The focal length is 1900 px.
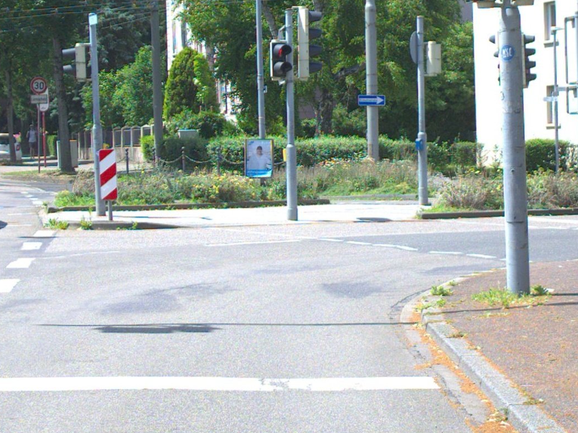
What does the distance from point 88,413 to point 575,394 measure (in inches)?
101

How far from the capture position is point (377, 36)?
60.4 m

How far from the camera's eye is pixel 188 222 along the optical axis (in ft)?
92.4

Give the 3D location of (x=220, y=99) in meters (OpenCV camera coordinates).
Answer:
(-2.85, -4.83, 78.39)

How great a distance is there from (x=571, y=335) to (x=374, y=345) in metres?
1.33

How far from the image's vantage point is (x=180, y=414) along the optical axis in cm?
985

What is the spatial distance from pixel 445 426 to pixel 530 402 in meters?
0.59

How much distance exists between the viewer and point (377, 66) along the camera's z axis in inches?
2401

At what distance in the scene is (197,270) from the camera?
1917 cm

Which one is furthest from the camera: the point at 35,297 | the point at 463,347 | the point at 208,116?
the point at 208,116

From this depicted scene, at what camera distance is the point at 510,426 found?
955 centimetres

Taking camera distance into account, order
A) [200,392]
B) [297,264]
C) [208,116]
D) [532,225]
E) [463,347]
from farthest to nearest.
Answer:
1. [208,116]
2. [532,225]
3. [297,264]
4. [463,347]
5. [200,392]

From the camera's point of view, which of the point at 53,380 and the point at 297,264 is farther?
the point at 297,264

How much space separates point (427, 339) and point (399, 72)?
45944 mm

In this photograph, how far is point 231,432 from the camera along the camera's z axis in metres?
9.29

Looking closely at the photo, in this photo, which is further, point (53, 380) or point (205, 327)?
point (205, 327)

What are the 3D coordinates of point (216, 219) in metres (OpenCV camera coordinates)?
(-1.11, 0.05, 29.08)

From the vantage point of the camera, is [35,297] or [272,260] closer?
[35,297]

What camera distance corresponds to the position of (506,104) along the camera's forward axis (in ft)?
233

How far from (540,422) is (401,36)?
49817 mm

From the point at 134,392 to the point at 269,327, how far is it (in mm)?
3474

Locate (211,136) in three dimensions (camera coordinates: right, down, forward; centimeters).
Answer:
(-259, -265, 6337)

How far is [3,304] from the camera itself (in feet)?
51.9
